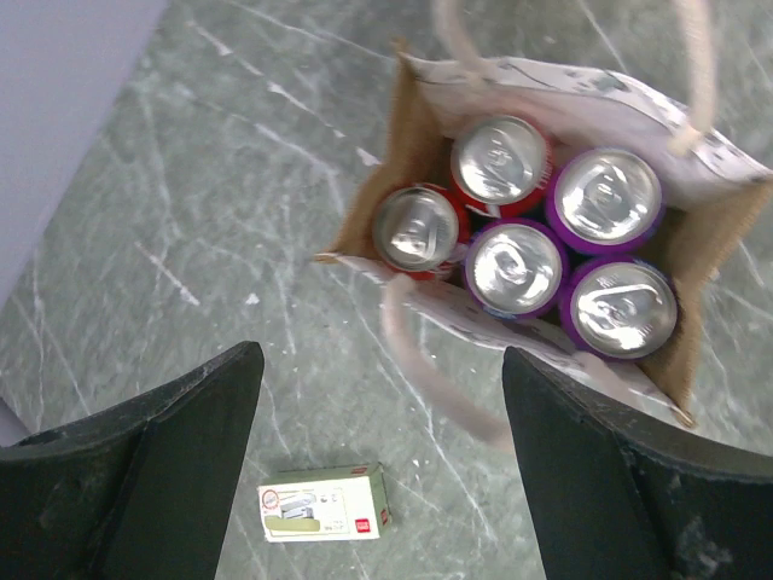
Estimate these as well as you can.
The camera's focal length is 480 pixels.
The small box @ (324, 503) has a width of 6.0 cm.
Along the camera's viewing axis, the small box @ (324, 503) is 41.7 cm out.
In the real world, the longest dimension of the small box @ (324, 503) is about 11.7 cm.
